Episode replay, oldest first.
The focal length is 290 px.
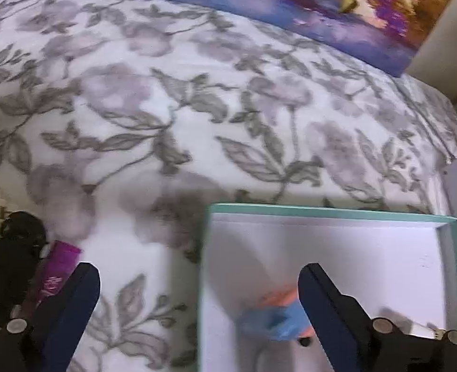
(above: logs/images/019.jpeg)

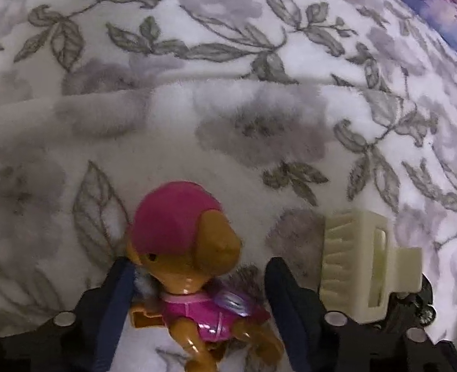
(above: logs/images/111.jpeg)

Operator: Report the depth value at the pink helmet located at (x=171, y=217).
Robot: 9.1 centimetres
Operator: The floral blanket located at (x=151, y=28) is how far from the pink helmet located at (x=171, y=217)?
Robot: 11.9 centimetres
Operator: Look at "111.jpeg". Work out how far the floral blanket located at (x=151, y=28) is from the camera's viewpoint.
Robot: 14.8 centimetres
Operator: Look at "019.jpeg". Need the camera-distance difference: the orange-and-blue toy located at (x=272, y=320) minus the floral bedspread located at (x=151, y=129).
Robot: -9.4 centimetres
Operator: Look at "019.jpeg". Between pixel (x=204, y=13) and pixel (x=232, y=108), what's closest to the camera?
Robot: pixel (x=232, y=108)
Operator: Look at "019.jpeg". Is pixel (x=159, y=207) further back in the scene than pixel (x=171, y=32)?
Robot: no
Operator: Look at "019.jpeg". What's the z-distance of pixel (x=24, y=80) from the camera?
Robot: 20.3 centimetres
